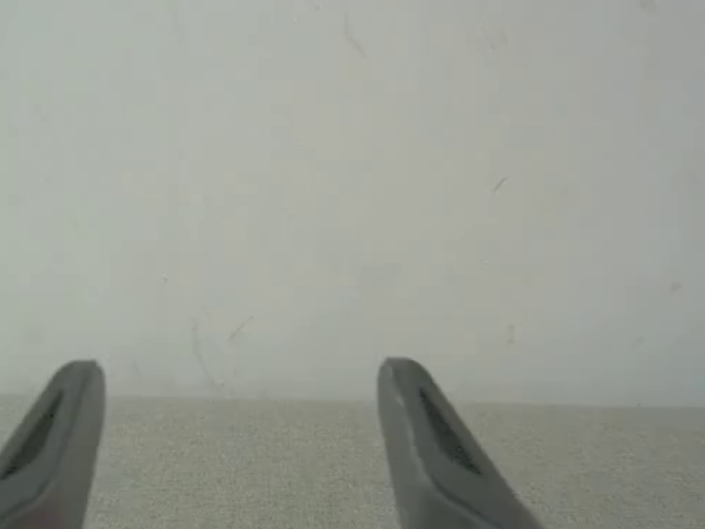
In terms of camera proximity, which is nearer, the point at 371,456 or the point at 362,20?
the point at 371,456

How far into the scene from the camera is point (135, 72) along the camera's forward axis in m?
0.507

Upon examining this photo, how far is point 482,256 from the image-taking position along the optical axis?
58.0cm

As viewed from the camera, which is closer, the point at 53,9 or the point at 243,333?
the point at 53,9

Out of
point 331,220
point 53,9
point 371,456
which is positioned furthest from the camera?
point 331,220

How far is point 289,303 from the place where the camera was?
0.586m

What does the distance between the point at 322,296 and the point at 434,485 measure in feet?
1.661

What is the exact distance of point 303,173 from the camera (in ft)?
1.788

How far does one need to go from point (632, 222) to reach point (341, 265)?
228mm

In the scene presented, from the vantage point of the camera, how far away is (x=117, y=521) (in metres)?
0.335

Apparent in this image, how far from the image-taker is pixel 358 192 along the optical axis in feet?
1.815

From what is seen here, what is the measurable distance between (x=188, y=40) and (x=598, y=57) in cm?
29.3

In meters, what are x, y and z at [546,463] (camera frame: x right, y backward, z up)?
(0.106, -0.404, -0.111)

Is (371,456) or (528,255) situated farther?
(528,255)

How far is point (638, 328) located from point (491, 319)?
0.400ft

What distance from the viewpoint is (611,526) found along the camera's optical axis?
0.350 metres

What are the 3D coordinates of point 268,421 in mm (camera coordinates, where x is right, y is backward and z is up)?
(-53, -440, -99)

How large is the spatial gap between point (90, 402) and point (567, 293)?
0.547 m

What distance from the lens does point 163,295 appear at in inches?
22.67

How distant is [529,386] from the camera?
62.8 centimetres

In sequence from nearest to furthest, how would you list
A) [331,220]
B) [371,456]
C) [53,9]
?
[371,456]
[53,9]
[331,220]

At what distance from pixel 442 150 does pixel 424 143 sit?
0.60 inches

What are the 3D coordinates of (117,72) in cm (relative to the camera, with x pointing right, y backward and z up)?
(-17.2, -50.6, 14.1)
